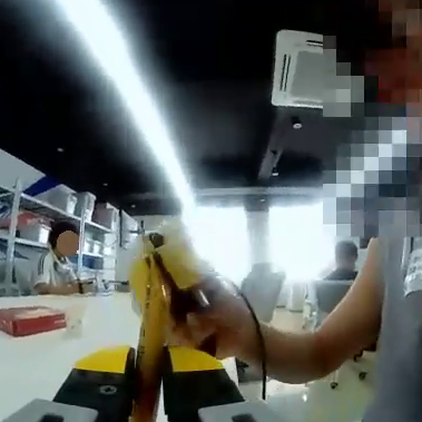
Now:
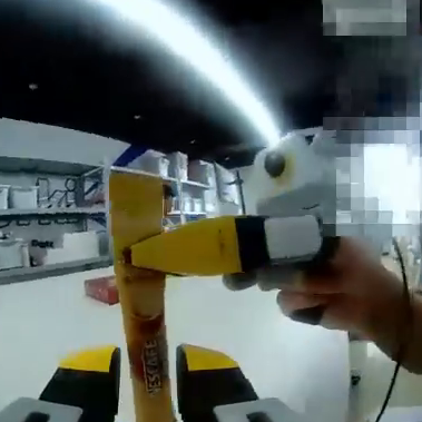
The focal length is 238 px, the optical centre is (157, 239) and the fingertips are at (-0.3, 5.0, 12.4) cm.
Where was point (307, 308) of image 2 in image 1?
[205, 339]
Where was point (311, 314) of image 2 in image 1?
[205, 345]
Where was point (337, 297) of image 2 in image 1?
[228, 330]
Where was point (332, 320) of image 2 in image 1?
[223, 349]
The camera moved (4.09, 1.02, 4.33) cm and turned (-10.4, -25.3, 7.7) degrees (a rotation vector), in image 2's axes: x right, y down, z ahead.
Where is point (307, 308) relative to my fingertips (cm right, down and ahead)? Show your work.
Same point in image 1: (205, 339)
Lens distortion: too large to triangulate
Depth: about 16.1 cm
Right of the camera: about 12.4 cm
Down from the camera: about 5.7 cm
Offset = (right, down, depth) - fingertips = (12.4, 5.7, 16.1) - (-0.3, 5.0, 12.4) = (12.7, 0.7, 3.7) cm
Would the fingertips close on that exact spot? no
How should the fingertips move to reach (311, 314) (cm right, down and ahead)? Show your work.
Same point in image 1: (205, 345)
Lens distortion: too large to triangulate
Depth: about 15.9 cm
Right of the camera: about 12.7 cm
Down from the camera: about 6.2 cm
Offset = (right, down, depth) - fingertips = (12.7, 6.2, 15.9) - (-0.3, 5.0, 12.4) = (13.0, 1.2, 3.5) cm
Would the fingertips close on that exact spot? no
